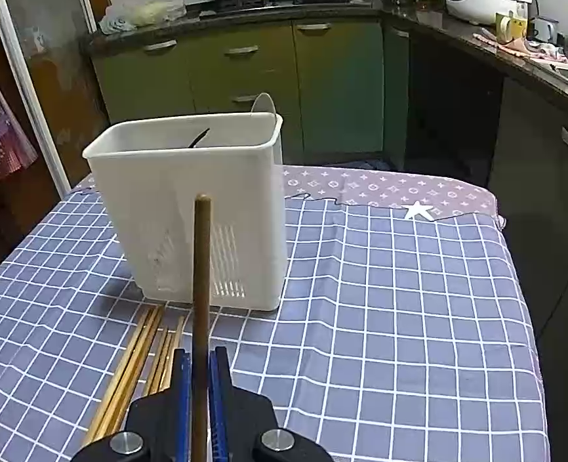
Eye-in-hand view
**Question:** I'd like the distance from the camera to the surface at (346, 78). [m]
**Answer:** about 1.70 m

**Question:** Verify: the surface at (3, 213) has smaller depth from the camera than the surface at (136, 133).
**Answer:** no

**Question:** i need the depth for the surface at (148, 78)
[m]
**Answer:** about 1.60 m

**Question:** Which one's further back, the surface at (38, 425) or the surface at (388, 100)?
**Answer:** the surface at (388, 100)

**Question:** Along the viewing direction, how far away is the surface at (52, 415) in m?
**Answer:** about 0.26 m

